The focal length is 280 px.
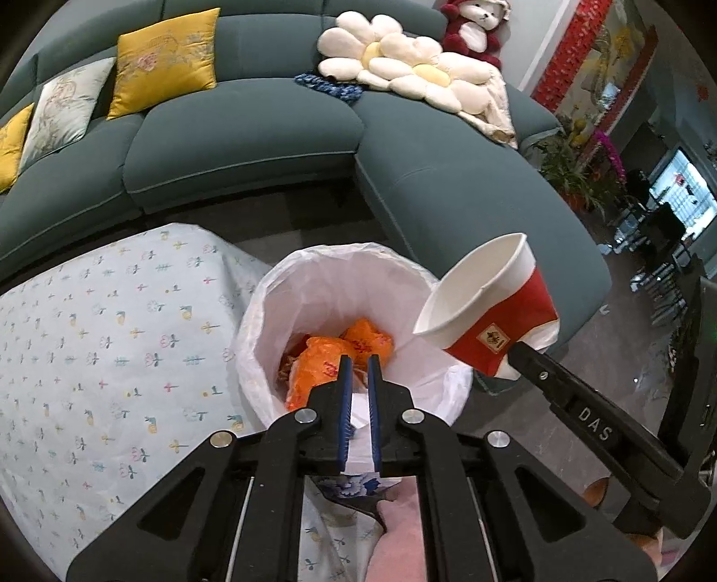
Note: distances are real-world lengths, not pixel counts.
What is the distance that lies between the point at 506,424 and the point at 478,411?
0.435 ft

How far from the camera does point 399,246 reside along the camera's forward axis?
25.87 inches

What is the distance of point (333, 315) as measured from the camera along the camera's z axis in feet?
1.438

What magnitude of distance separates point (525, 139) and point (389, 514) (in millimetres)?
1397

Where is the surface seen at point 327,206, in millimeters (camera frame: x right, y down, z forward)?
(-126, -334, 1050)

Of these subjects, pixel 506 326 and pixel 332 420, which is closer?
pixel 332 420

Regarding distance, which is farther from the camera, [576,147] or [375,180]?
[576,147]

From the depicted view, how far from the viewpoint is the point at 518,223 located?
59.8cm

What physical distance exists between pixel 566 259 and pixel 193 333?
83.9cm

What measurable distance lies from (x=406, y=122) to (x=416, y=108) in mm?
167

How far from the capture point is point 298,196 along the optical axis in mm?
1040

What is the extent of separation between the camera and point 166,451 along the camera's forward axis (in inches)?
7.49

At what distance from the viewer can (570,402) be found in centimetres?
9.4

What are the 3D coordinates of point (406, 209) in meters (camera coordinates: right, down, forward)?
(0.107, -0.184, 0.604)

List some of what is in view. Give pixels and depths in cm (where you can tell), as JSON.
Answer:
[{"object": "teal sofa", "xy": [251, 130], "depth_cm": 59.8}, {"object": "trash bin", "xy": [340, 286], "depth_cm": 38.8}, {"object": "patterned tablecloth", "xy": [103, 340]}]

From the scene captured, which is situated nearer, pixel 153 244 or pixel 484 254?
pixel 484 254

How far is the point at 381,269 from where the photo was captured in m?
0.365

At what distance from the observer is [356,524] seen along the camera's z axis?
0.848ft
